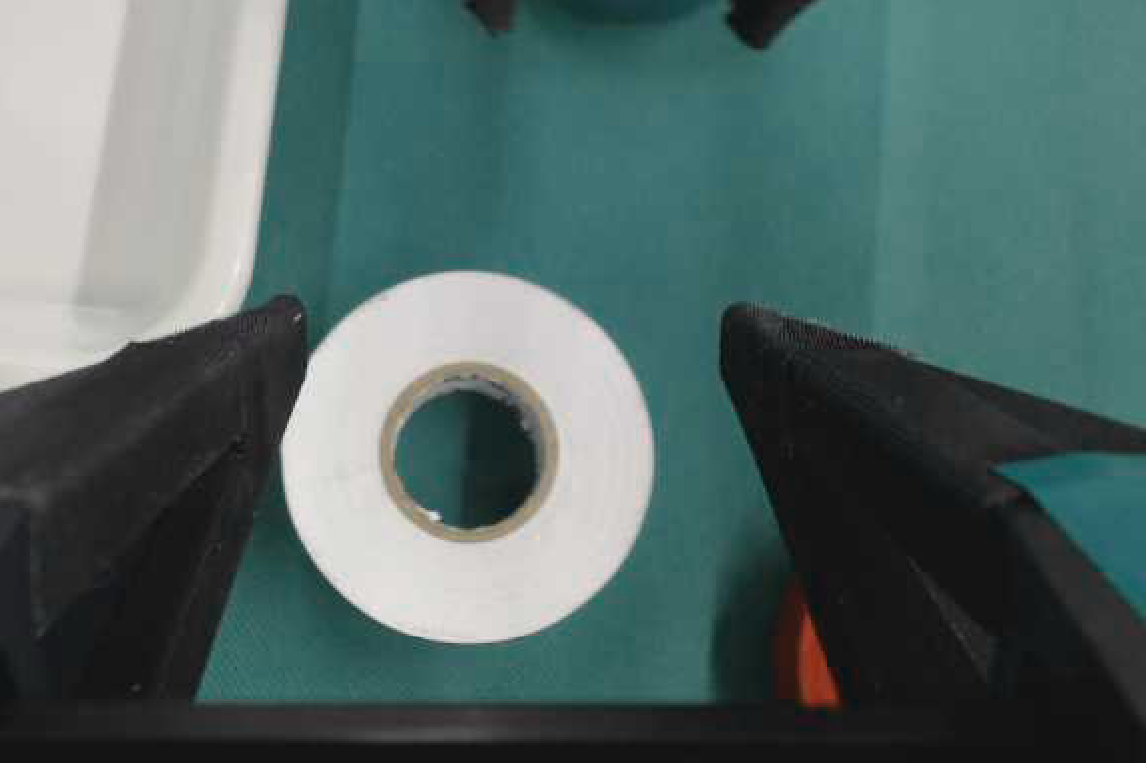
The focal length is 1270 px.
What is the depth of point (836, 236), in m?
0.30
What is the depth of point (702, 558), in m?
0.27
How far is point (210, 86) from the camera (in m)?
0.26
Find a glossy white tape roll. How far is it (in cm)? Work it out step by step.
Position in the image: (497, 335)
Endpoints: (411, 634), (528, 282)
Apparent size = √((528 - 411)² + (634 - 282)²) = 371 px
Physical size ≈ 7.5 cm
Distance from the camera = focal length × physical size / apparent size = 1270 × 7.5 / 371 = 25.7 cm
